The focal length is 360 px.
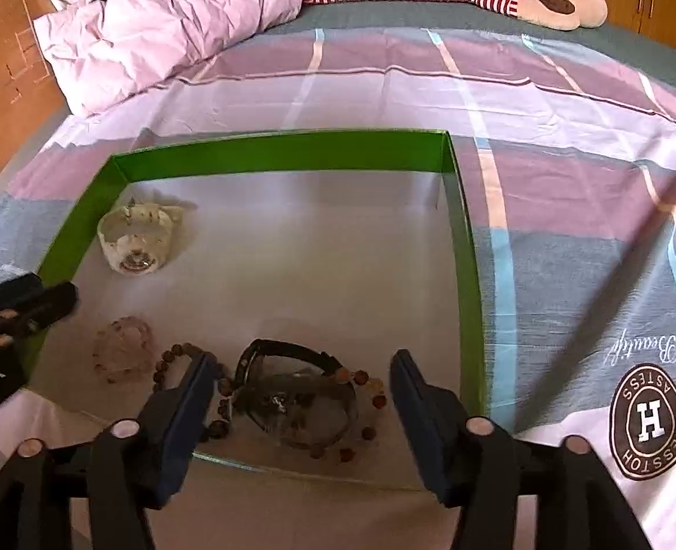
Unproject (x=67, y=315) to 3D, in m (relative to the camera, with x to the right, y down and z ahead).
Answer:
(-0.139, 0.022, 0.144)

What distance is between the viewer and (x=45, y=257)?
7.52 inches

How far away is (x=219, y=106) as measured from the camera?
41.9cm

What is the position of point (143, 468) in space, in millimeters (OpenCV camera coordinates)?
(-42, 43, 61)

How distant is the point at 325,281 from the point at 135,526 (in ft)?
0.68

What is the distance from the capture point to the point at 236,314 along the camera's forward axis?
9.32 inches

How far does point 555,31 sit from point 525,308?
0.78 m

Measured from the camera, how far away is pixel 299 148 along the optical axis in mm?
238

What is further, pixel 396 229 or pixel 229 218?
pixel 229 218

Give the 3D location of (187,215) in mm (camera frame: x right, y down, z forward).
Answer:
(-136, -54, 298)

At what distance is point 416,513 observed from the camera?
0.511 ft

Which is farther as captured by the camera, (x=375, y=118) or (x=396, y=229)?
(x=375, y=118)

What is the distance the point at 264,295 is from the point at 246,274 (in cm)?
2.4

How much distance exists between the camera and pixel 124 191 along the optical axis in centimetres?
27.5

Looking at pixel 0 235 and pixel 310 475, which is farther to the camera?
pixel 0 235

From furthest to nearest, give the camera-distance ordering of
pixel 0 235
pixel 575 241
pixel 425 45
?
pixel 425 45
pixel 0 235
pixel 575 241

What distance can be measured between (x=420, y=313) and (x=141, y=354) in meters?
0.20

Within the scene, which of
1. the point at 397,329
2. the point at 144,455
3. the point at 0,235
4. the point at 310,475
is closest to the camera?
the point at 144,455

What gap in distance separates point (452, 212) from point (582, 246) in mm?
134

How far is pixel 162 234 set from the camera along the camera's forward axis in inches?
10.22

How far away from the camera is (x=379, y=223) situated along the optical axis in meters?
0.27

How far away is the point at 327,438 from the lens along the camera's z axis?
6.95 inches

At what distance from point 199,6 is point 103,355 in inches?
24.56
